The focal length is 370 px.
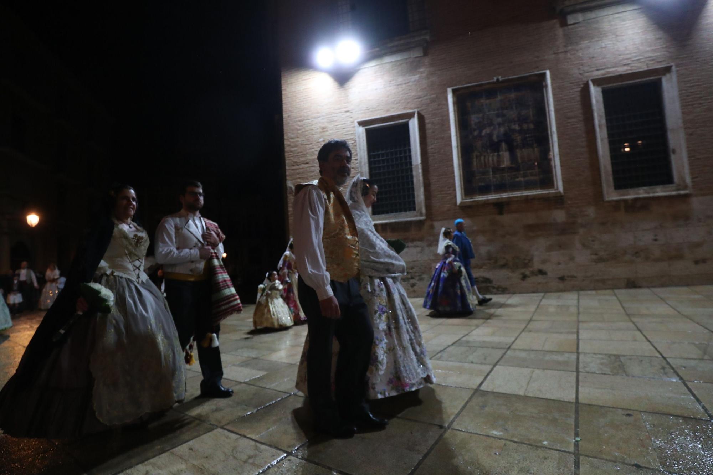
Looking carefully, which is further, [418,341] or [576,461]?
[418,341]

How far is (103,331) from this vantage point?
2.44 meters

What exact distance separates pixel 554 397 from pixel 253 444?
7.09 feet

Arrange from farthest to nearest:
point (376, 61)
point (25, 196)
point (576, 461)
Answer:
point (25, 196)
point (376, 61)
point (576, 461)

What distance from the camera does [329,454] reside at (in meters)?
2.10

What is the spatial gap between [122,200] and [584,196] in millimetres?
10758

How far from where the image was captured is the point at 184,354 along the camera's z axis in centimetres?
316

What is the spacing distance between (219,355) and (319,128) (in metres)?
10.5

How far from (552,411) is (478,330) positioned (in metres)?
3.08

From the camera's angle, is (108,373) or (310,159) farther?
(310,159)

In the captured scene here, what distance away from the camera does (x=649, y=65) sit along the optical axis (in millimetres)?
9836

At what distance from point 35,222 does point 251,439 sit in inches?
712

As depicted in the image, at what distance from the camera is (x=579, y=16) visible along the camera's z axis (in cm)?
1035

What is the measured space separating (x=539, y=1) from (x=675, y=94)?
4451 millimetres

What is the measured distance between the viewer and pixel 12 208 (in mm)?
19266

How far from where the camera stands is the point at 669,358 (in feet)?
11.6

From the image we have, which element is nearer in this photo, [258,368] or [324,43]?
[258,368]

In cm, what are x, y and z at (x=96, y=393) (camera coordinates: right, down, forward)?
(-164, 98, 233)

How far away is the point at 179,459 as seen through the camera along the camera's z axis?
2.14 m

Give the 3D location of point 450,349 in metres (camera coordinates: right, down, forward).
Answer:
(1.15, 1.36, 4.50)

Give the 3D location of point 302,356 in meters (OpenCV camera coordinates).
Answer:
(-0.43, 0.95, 2.96)

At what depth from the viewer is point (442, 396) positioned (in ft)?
9.55

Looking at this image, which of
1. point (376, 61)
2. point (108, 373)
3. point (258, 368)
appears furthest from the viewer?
point (376, 61)
